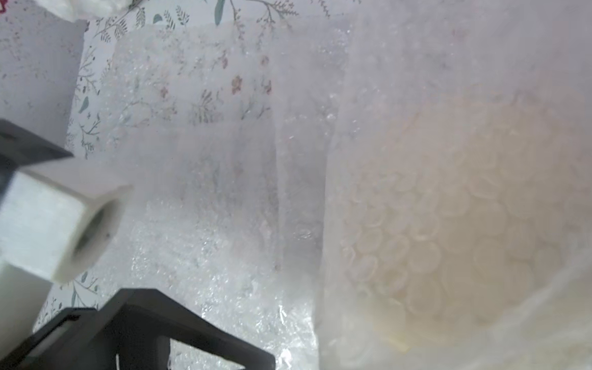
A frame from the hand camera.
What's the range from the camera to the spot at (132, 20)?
About 50.8 centimeters.
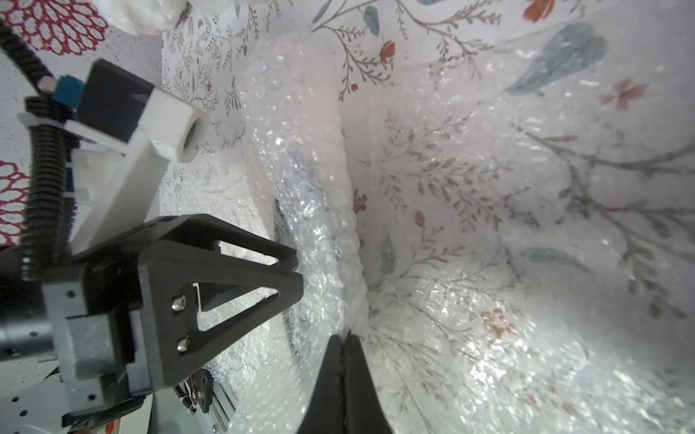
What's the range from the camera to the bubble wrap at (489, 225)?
About 12.3 centimeters.
